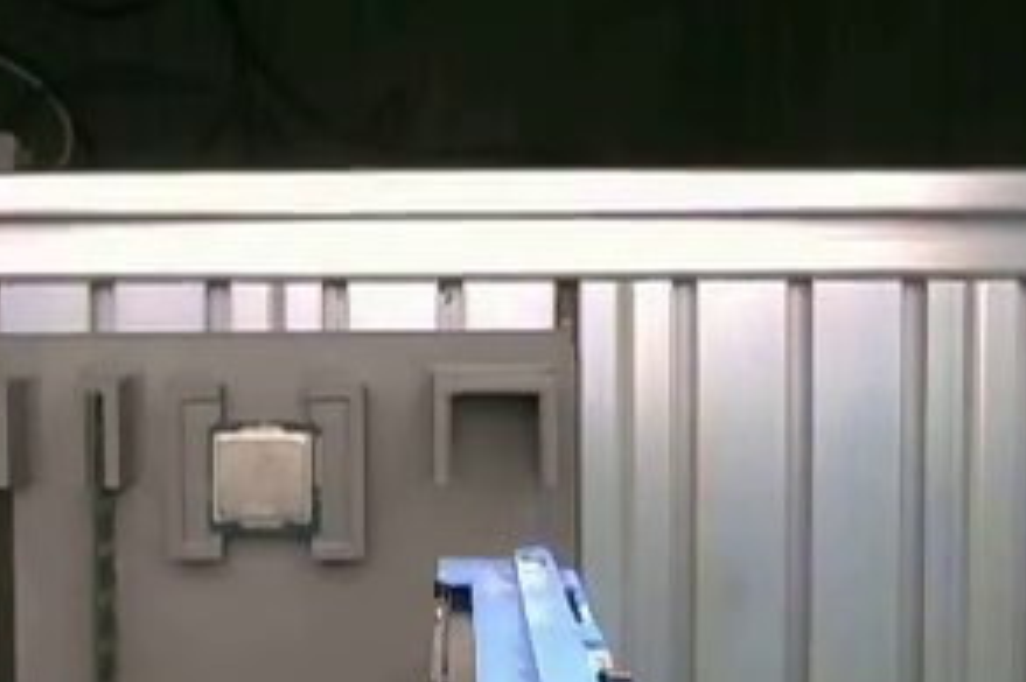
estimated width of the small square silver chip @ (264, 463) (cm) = 3.3
